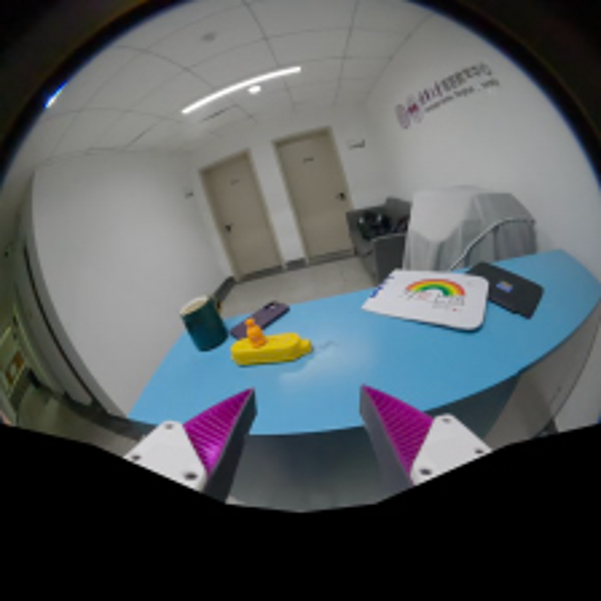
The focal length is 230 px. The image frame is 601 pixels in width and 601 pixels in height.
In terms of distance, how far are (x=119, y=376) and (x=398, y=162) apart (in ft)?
12.359

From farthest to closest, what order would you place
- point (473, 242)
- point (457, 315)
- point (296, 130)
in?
point (296, 130) → point (473, 242) → point (457, 315)

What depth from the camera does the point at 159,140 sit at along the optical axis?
6.662 feet

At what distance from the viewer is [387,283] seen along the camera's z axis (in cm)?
61.2

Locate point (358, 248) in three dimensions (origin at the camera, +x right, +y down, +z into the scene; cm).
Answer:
(70.0, -63.4, 277.6)

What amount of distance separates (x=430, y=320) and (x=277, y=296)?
2611 millimetres

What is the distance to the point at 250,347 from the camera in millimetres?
466

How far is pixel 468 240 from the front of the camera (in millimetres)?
716

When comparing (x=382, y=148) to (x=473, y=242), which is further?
(x=382, y=148)

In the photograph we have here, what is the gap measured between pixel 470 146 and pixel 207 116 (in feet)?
9.126

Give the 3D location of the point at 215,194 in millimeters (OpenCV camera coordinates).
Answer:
(-1409, -1748, 3440)

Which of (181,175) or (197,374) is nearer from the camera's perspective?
(197,374)

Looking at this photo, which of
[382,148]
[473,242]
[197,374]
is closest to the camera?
[197,374]

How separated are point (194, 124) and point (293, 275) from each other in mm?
2623

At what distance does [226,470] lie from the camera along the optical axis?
0.082m

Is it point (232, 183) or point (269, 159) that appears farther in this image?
point (232, 183)

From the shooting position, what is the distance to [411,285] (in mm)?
555

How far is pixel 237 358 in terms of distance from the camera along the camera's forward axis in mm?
464

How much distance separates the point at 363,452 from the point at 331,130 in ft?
12.317

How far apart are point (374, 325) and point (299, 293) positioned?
7.869 feet

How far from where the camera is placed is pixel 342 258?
3.572 m

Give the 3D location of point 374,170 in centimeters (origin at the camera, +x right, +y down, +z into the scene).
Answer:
(111.1, -196.3, 304.8)

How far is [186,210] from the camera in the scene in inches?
119.73
